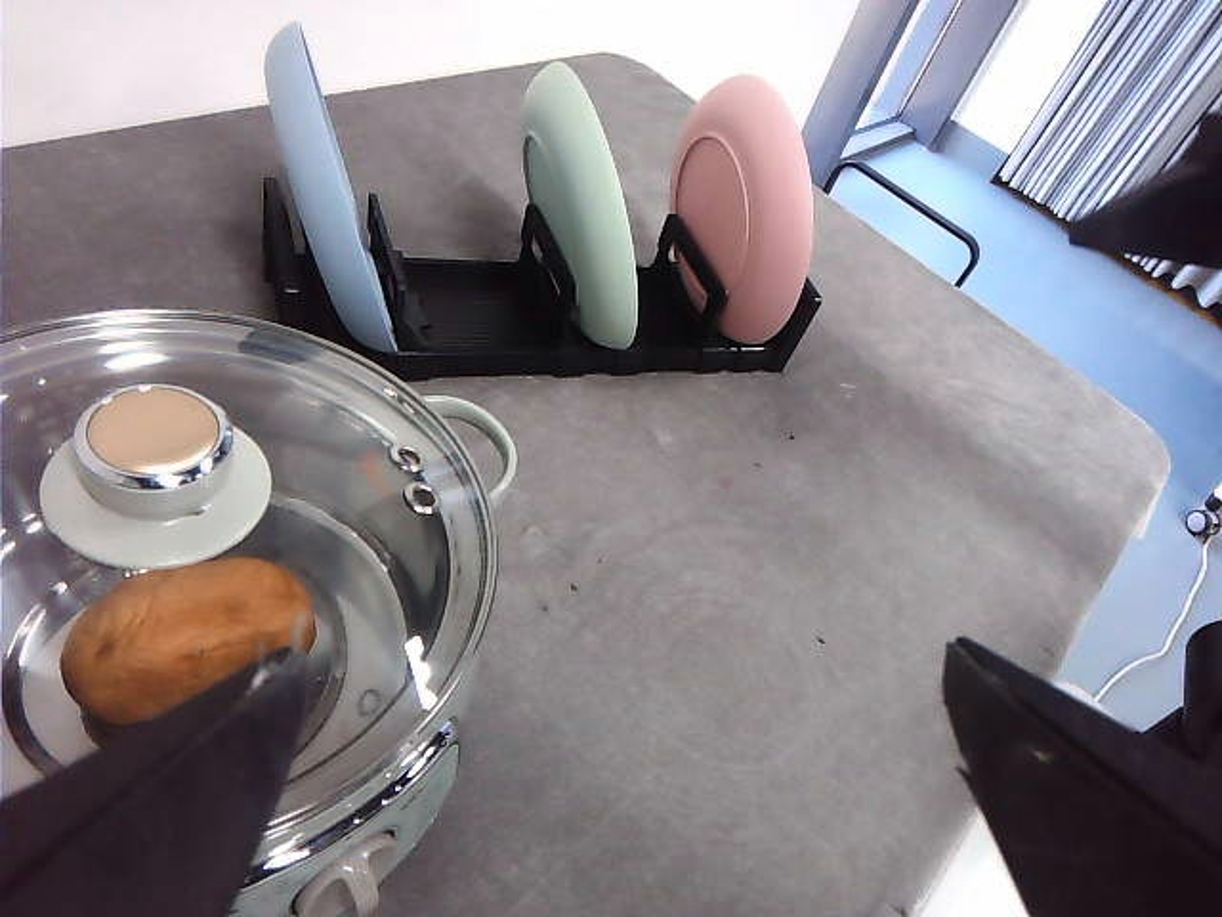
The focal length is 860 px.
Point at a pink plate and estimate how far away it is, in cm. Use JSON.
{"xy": [739, 180], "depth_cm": 63.1}
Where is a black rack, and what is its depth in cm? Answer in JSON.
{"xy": [468, 316], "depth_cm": 67.9}
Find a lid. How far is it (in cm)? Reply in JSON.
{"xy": [371, 511], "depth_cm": 44.5}
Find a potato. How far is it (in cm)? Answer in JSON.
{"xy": [167, 635], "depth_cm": 34.3}
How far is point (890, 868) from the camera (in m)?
0.477
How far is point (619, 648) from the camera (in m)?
0.519
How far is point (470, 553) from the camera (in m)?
0.367
